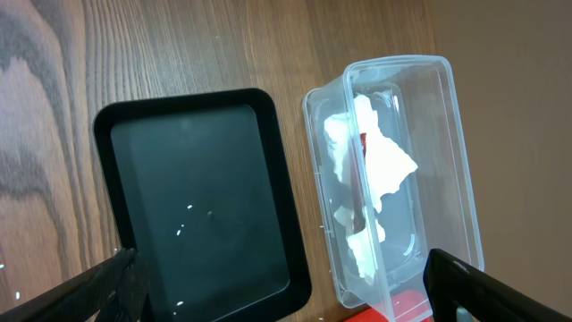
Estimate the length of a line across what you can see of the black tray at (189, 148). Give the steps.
Real span ≈ 19.7 cm
Edges: (118, 228), (290, 192)
Apparent span = sqrt((290 - 118)^2 + (228 - 192)^2) = 176 px
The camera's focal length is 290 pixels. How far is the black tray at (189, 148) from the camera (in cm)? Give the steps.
Depth = focal length * real span / apparent span = 290 * 19.7 / 176 = 32.5 cm
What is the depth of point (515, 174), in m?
0.467
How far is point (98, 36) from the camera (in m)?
0.306
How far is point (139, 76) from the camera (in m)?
0.321
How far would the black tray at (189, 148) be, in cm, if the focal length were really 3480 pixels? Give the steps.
Depth = focal length * real span / apparent span = 3480 * 19.7 / 176 = 389.5 cm
